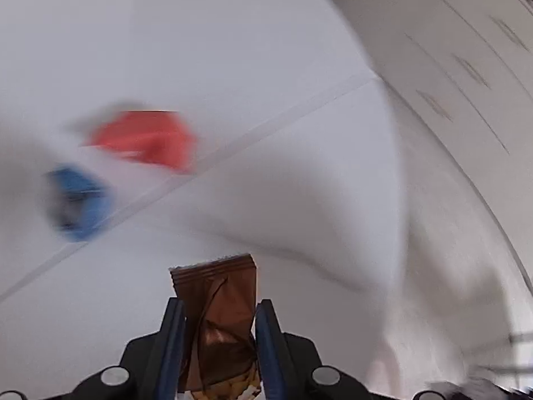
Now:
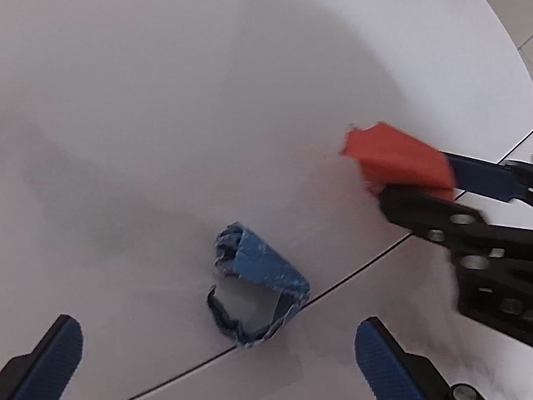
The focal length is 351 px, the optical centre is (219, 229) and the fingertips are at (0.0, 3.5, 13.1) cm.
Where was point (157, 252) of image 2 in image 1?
[27, 193]
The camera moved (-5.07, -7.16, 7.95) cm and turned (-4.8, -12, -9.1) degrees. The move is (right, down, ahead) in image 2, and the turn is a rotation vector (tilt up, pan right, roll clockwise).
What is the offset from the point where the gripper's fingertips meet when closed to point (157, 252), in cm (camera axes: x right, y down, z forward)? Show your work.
Same point in image 1: (27, 193)
Lens distortion: too large to triangulate
Estimated depth ~ 15.7 cm
Right of the camera = (x - centre x) * depth / focal length = (157 - 219) * 15.7 / 351 = -2.8 cm
Down from the camera = (y - centre y) * depth / focal length = (252 - 229) * 15.7 / 351 = 1.0 cm
From the fingertips = (right, down, depth) - fingertips = (-2.8, 1.0, 15.7) - (0.0, 3.5, 13.1) = (-2.8, -2.5, 2.6) cm
If I closed now, would that point be between the fingertips? no
